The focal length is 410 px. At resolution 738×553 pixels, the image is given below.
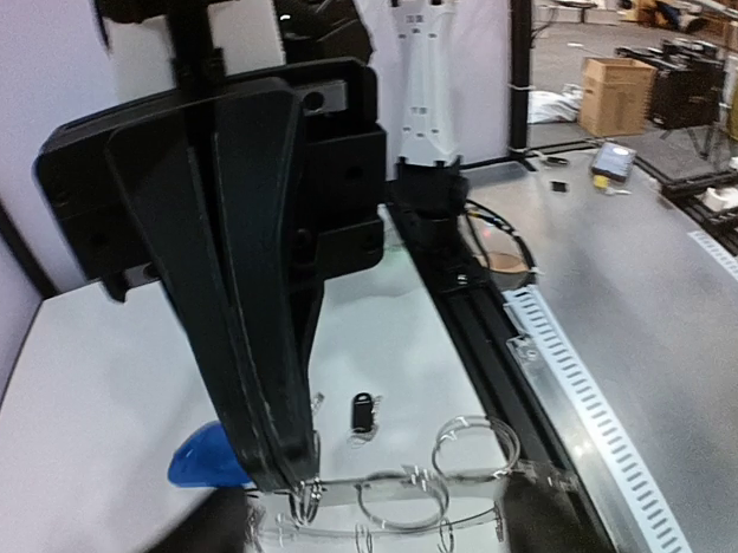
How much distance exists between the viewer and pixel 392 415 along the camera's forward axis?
400 mm

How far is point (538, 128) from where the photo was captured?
2.483 metres

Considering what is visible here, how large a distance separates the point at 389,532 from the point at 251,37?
0.364m

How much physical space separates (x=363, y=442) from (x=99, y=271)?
1.083 ft

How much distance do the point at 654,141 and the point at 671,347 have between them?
272.1 cm

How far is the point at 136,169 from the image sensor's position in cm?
7.3

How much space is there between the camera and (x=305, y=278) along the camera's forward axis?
12.2 centimetres

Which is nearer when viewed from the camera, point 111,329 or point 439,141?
point 439,141

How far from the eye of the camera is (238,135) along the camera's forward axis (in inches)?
3.11

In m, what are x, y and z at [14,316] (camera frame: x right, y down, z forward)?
(-0.675, 0.074, 0.565)

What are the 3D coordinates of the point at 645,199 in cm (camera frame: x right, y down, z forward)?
(49.8, -14.0, 60.7)

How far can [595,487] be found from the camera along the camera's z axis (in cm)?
30.2

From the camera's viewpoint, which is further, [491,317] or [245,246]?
[491,317]

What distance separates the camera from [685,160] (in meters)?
2.053

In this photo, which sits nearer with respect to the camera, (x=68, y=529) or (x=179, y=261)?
(x=179, y=261)

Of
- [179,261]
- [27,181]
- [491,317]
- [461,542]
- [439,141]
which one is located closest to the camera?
[179,261]

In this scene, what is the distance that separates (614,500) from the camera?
0.940 ft

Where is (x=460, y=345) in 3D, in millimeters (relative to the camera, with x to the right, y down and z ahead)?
(105, 79, 455)

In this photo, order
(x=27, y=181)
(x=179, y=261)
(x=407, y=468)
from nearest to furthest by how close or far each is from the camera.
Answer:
(x=179, y=261) → (x=407, y=468) → (x=27, y=181)

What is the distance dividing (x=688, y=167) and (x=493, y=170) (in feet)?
7.412

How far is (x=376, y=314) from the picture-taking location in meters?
0.507

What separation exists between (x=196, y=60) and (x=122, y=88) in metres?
0.025

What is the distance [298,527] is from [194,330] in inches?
13.39
